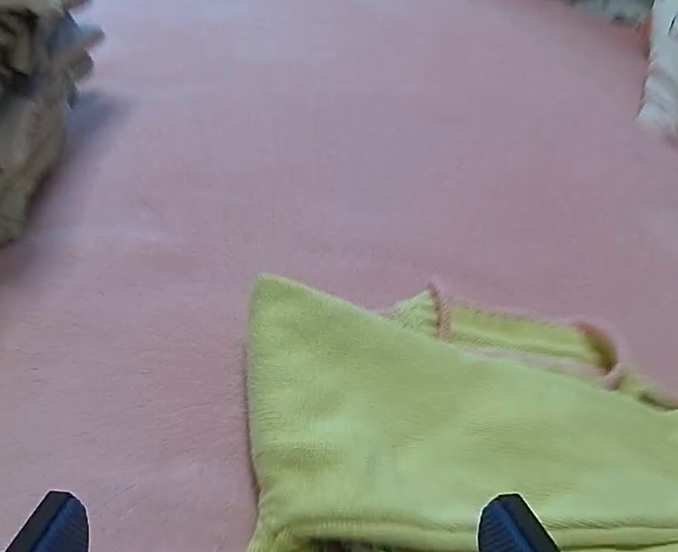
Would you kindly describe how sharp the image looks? The image looks rather soft and slightly blurry, with little fine detail.
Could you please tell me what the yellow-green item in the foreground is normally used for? Wearing as clothing
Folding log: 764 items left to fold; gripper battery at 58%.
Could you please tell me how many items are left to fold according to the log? There are 764 items left to fold.
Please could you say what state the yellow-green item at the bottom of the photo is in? Folded over
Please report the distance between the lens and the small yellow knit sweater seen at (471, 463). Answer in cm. 23.6 cm
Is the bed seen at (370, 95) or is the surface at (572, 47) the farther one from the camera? the surface at (572, 47)
